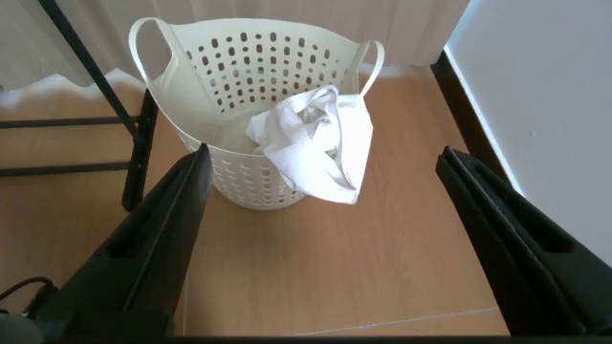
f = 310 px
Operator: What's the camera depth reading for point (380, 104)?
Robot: 1.057 m
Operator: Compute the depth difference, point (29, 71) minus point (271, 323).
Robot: 0.248 m
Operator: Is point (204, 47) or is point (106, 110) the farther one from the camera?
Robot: point (106, 110)
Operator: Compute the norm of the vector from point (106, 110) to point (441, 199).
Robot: 1.061 m
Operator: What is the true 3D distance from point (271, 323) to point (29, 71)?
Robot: 1.044 m
